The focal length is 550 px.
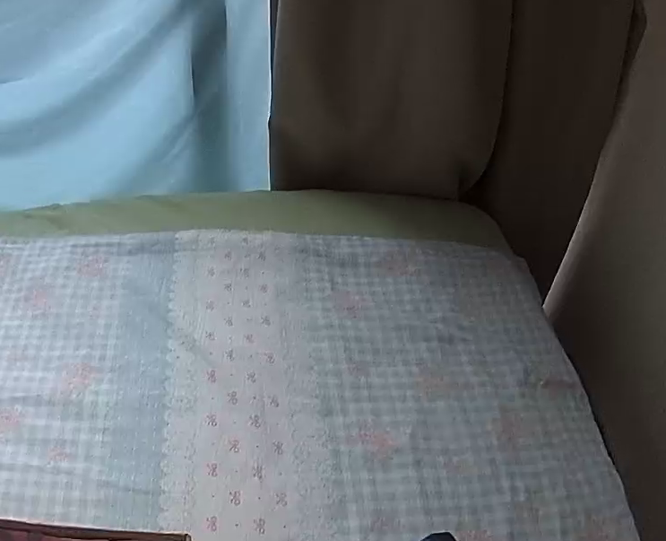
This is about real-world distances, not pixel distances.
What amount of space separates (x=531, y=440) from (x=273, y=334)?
345mm

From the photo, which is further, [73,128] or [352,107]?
[73,128]

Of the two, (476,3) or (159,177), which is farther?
(159,177)

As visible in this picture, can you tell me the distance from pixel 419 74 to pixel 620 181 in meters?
0.368

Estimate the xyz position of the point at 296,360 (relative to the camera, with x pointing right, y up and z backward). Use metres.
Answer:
(-0.044, -0.108, -0.657)

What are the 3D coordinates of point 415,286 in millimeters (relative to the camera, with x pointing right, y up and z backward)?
(117, -20, -773)

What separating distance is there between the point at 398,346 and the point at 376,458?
0.536 ft

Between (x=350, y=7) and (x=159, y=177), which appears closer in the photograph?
(x=350, y=7)

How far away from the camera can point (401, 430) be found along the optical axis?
23.59 inches

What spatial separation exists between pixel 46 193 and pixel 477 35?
2.973 feet

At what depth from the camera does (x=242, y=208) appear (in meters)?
0.879

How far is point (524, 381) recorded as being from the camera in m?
0.670

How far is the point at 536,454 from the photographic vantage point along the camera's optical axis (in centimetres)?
59.1

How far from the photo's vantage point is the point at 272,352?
2.169 feet

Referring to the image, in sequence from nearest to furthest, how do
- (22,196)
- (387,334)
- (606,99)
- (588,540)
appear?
1. (588,540)
2. (387,334)
3. (606,99)
4. (22,196)

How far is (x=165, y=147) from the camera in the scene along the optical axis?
1.079 m

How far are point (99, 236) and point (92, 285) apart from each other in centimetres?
11.1

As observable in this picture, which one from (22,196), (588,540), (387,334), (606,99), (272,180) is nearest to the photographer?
(588,540)

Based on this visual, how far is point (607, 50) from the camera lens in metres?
0.757

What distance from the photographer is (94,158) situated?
1.050 m

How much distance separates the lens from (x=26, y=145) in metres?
0.992

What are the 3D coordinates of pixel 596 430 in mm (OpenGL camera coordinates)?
(349, -179, -631)

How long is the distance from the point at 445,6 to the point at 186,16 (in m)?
0.466
